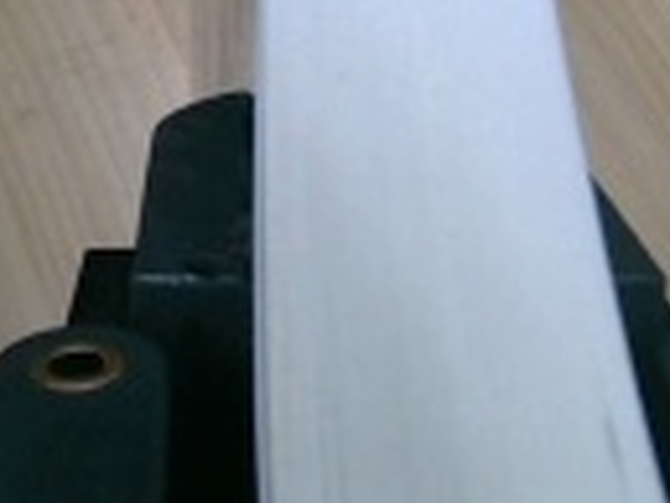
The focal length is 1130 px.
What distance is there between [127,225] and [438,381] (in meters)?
0.31

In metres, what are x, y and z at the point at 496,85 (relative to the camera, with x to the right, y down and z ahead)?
(0.011, -0.012, 0.079)

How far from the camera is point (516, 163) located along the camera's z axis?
0.08 m

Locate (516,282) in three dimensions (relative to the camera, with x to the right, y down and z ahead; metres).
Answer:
(0.011, 0.002, 0.074)

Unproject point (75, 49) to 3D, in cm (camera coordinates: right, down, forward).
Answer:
(-9.4, -7.3, 39.6)

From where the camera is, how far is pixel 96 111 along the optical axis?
0.39 metres

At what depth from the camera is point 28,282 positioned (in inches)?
14.00

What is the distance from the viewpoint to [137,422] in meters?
0.07

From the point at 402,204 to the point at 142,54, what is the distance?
33.6cm

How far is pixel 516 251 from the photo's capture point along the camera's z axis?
0.07 meters

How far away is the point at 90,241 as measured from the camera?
36.3 cm

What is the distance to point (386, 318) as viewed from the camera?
72 millimetres

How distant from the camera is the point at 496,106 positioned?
0.259 feet

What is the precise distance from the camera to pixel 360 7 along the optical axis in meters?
0.08
